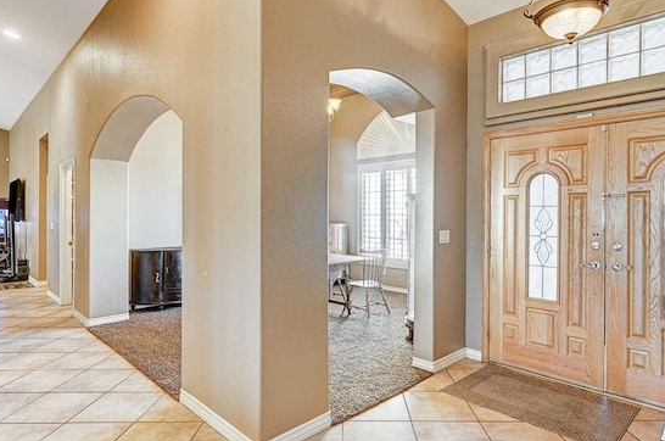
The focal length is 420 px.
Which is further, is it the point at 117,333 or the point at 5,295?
the point at 5,295

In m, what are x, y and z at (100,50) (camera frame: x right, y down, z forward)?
(-2.68, -1.97, 4.96)

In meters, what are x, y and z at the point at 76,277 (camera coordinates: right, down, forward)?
(-3.41, 0.75, 5.77)

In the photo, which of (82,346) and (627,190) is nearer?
(627,190)

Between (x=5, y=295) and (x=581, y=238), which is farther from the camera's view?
(x=5, y=295)

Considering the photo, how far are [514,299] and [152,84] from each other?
3.73 m

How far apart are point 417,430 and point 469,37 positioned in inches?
139

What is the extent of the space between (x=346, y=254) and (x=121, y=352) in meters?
4.49

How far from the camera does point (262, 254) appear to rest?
244 cm

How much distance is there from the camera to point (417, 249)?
3.81 metres

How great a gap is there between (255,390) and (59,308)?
534 cm

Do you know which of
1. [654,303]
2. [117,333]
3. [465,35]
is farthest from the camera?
[117,333]

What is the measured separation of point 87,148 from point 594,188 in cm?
559

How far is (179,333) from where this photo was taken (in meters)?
4.98

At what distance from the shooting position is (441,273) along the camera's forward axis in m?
3.78

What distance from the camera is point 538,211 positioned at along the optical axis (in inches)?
142

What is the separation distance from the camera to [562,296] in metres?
3.44

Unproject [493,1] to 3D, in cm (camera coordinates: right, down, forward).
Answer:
(145, -196, 365)

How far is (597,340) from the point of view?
323 cm

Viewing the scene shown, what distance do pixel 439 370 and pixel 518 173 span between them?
6.26 feet

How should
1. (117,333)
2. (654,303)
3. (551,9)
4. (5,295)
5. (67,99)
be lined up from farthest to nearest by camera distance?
(5,295) > (67,99) > (117,333) > (654,303) > (551,9)

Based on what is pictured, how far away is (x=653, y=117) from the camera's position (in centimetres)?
293

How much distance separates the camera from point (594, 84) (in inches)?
127
